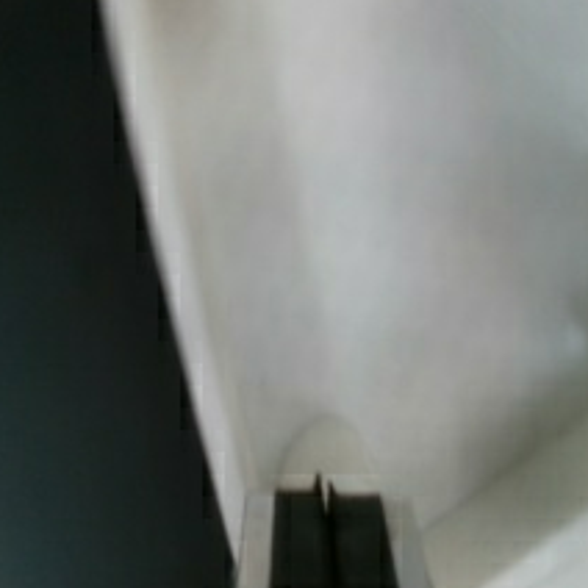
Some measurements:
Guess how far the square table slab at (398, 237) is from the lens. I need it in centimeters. 13.6
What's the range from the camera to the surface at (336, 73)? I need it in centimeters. 12.9
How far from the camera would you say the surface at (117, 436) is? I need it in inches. 5.5
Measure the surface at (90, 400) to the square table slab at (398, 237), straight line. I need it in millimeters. 100
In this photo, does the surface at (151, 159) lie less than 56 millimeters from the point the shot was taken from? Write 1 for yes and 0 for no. 0
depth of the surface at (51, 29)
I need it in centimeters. 12.4
